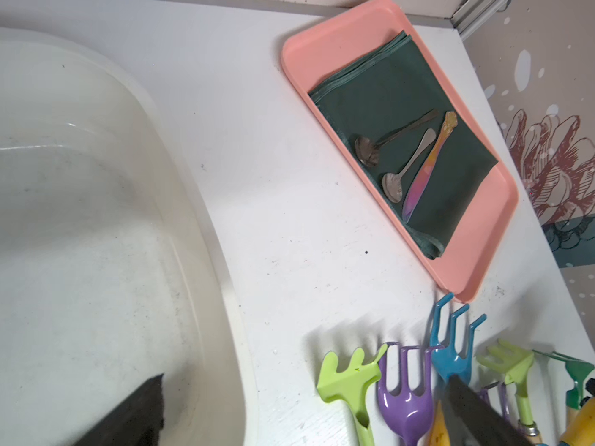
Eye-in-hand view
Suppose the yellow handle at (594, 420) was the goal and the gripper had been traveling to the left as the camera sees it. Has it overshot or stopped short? overshot
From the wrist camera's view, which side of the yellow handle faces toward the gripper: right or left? left
